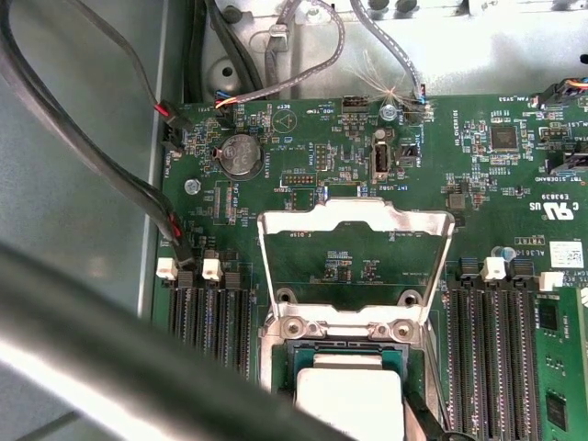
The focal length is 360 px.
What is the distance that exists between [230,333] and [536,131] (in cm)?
16.8

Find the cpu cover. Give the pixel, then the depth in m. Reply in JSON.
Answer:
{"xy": [358, 214], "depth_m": 0.111}

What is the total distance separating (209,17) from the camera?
8.30 inches

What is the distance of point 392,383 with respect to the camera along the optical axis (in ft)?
0.48

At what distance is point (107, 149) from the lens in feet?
0.46

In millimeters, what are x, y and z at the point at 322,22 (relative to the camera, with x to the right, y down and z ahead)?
(16, -113, 200)

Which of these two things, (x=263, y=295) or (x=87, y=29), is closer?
(x=87, y=29)

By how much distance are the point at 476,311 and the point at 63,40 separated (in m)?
0.18

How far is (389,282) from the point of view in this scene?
0.16m

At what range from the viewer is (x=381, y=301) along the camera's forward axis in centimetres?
16.2

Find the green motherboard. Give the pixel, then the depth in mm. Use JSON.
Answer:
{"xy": [303, 175], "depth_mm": 173}

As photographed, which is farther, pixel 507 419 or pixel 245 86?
pixel 245 86

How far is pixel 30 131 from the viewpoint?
10.4 centimetres

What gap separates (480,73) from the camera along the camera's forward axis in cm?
18.7

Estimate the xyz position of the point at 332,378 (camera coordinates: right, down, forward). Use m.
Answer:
(0.016, 0.063, 0.150)

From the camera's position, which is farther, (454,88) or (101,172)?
(454,88)

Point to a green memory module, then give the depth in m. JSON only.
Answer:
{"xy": [560, 368], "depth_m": 0.132}

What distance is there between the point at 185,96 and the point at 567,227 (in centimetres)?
19.9

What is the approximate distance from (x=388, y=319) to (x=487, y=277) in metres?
0.04

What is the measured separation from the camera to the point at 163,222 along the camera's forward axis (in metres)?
0.14
